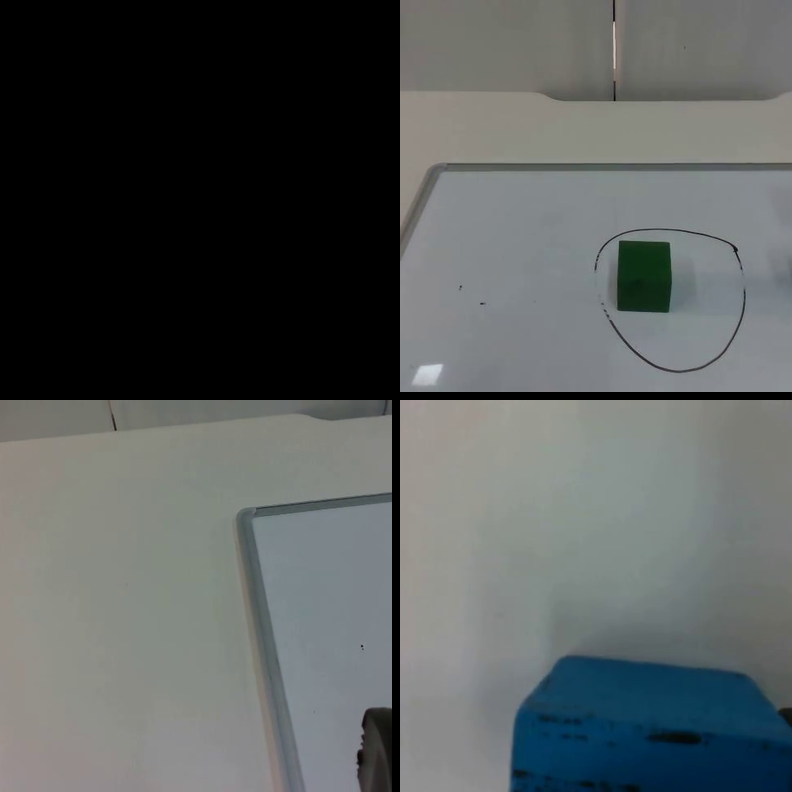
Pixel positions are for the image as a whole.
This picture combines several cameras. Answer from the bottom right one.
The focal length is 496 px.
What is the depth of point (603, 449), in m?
0.13
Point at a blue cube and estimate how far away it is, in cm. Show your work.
Location: (655, 728)
Endpoints: (514, 723), (786, 723)
Size in pixels = 786 − 514 = 272 px
True size ≈ 5.3 cm
Depth = focal length × true size ÷ size in pixels = 496 × 5.3 ÷ 272 = 9.7 cm
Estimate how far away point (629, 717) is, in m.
0.10
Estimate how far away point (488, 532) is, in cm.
13.8
